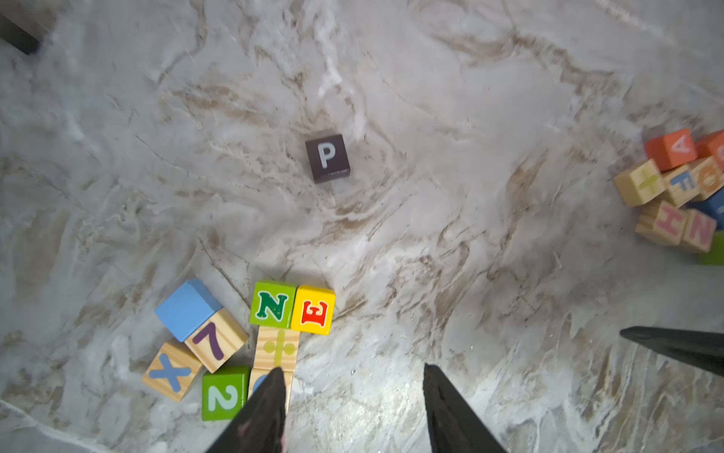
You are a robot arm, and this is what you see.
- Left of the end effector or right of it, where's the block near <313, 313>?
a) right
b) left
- b)
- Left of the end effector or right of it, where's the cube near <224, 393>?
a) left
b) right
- a)
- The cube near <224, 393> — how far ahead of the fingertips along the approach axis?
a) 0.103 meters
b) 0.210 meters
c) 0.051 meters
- c)
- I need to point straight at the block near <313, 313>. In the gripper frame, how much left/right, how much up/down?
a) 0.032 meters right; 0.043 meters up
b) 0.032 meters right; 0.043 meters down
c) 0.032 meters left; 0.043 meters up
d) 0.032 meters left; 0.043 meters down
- d)
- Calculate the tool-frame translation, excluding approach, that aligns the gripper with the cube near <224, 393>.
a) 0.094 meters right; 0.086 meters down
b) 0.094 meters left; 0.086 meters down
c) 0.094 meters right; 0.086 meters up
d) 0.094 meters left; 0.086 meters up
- b)
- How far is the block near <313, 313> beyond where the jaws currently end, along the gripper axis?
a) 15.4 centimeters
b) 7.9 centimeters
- b)
